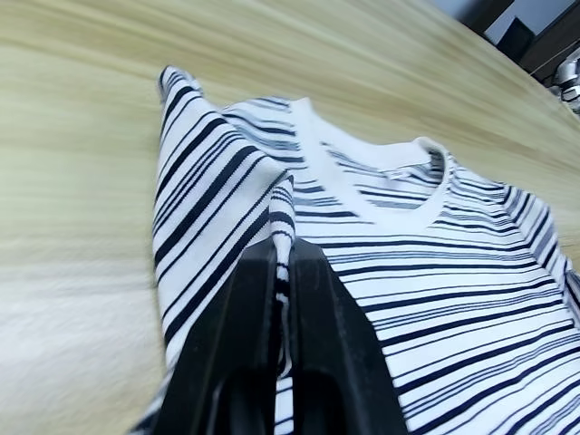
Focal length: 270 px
closer to camera (the surface at (46,422) vs the surface at (391,132)): the surface at (46,422)
the surface at (534,377) camera range: 17.2 centimetres
sensor-to-surface at (227,245) distance: 10.9 centimetres
3D dist the surface at (530,166) to the surface at (39,412): 57.0 centimetres
